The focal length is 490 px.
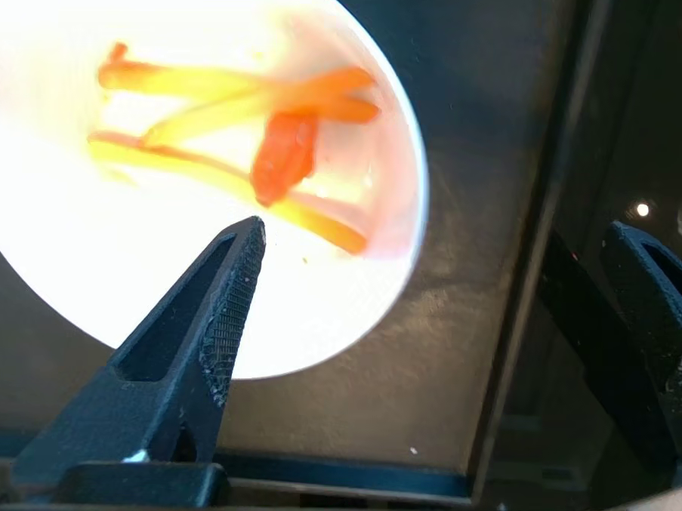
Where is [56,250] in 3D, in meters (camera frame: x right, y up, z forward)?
(-0.082, 0.002, 0.152)

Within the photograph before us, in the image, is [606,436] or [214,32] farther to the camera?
[606,436]

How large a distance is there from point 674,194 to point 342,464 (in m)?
0.179

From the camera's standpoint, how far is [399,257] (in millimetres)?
137

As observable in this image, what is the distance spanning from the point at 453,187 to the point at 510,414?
0.108m

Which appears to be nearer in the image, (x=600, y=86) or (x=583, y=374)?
(x=600, y=86)

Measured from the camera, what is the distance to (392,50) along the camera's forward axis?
0.487 feet

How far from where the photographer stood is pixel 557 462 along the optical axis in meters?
0.217

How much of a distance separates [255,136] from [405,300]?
0.080 m

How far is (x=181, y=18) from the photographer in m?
0.147

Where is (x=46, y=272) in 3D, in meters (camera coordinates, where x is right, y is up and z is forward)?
(-0.083, -0.005, 0.149)

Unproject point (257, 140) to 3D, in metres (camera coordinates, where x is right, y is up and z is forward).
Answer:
(-0.026, 0.037, 0.159)

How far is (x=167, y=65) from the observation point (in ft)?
0.510

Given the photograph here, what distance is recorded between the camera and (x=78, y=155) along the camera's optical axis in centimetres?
16.2

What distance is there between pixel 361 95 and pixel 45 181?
0.318 ft

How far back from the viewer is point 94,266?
158mm

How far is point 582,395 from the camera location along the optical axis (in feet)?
0.655

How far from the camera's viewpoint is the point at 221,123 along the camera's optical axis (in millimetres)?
159

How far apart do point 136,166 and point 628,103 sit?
164 mm

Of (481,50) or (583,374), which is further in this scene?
(583,374)

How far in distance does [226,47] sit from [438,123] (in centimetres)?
6.9
